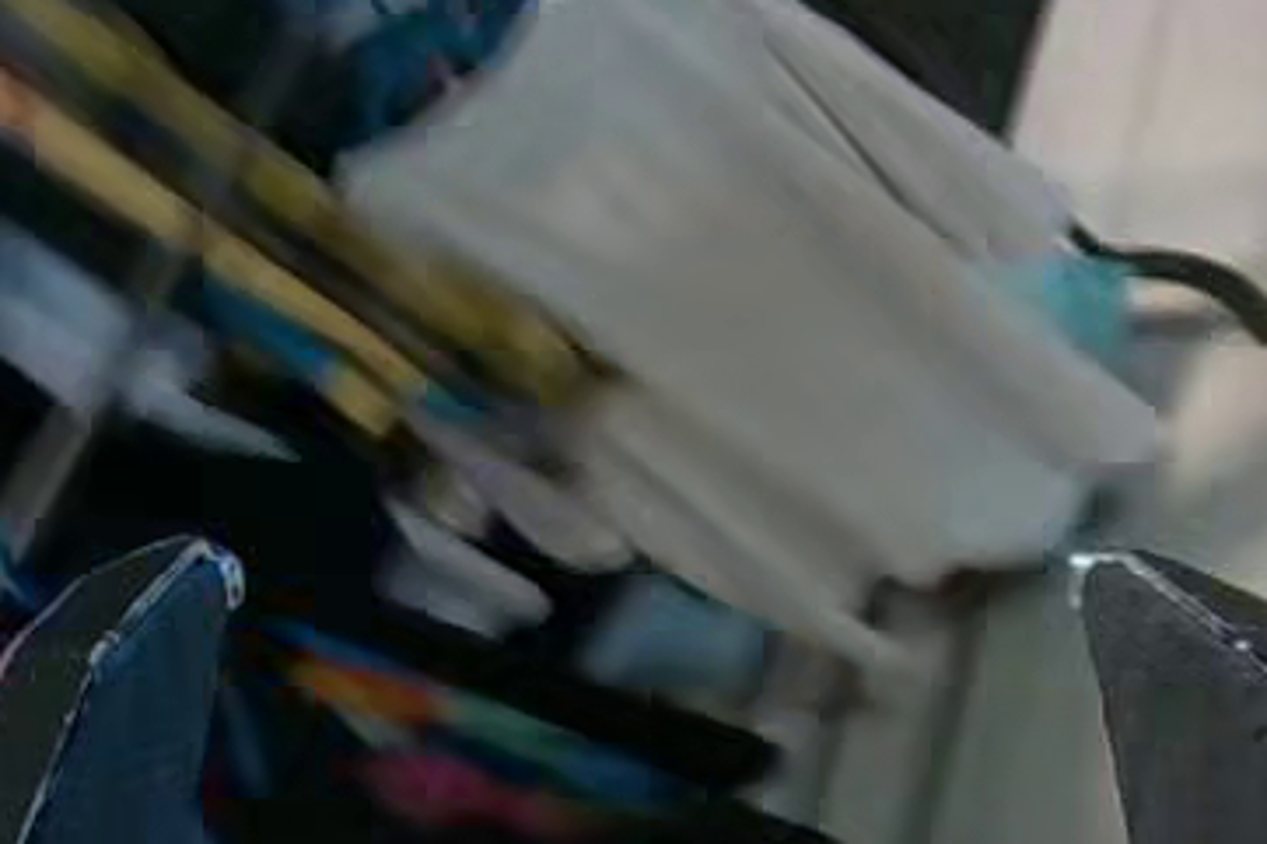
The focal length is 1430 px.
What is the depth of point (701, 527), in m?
1.04
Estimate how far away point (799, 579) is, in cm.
111.0
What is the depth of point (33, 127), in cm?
75.9
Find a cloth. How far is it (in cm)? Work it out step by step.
Pixel: (754, 215)
Edge pixels: (577, 467), (957, 119)
Size in the image = √((957 − 577)² + (467 − 119)²) = 515 px
True size ≈ 35.0 cm
Depth = focal length × true size / size in the image = 1430 × 35.0 / 515 = 97.2 cm
